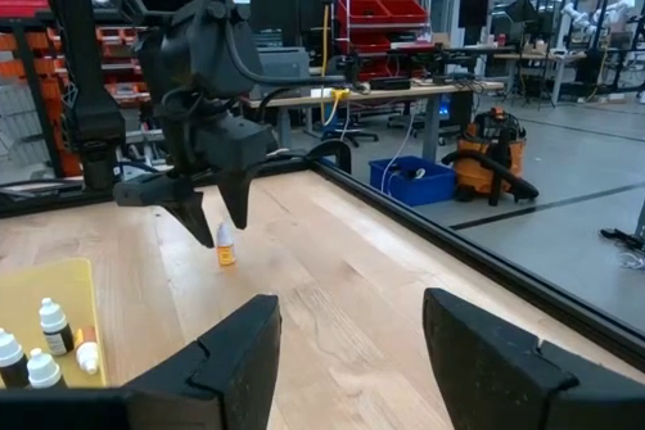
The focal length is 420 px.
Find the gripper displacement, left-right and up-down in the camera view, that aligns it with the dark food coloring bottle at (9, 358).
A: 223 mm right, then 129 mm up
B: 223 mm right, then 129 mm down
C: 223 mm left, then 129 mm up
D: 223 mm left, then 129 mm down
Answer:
D
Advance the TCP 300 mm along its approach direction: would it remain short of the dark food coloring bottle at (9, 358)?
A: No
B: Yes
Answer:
A
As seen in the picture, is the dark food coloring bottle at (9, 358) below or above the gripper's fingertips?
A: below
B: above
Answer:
A
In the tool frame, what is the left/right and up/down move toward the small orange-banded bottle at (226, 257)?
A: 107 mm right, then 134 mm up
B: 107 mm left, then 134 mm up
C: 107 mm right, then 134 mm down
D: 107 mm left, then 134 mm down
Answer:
D
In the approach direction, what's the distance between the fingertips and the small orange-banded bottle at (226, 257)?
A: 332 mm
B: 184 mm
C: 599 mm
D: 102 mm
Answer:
A
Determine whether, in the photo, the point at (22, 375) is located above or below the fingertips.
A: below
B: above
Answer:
A
